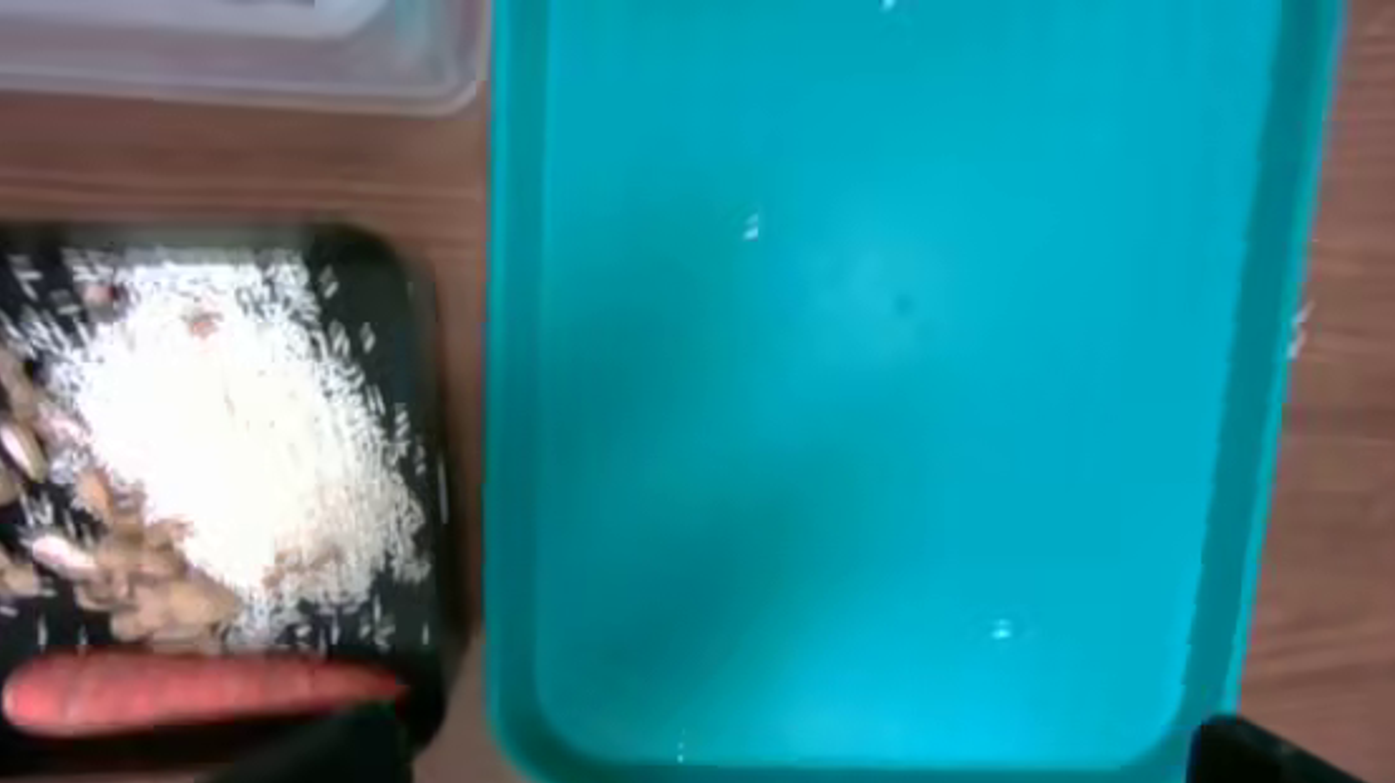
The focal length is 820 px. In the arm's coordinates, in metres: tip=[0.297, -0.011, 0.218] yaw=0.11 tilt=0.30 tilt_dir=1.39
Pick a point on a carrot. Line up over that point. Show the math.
Carrot: at (195, 691)
Spot straight below the gripper: (746, 442)
Offset right in the picture ≈ -0.201 m
Offset up in the picture ≈ -0.087 m
Picture right, in the arm's axes = (cos(yaw), sin(yaw)) = (cos(0.11), sin(0.11)) = (0.994, 0.110)
Picture up, in the arm's axes = (-sin(yaw), cos(yaw)) = (-0.110, 0.994)
Move = offset right × picture right + offset up × picture up = -0.201 × (0.994, 0.110) + (-0.087) × (-0.110, 0.994) = (-0.190, -0.109) m
New position = tip + move = (0.297, -0.011) + (-0.190, -0.109) = (0.107, -0.120) m
Length of the move = √((-0.190)² + (-0.109)²) = 0.219 m
Lined up to begin with (within 0.02 m)? 0.219 ≥ 0.02, so no
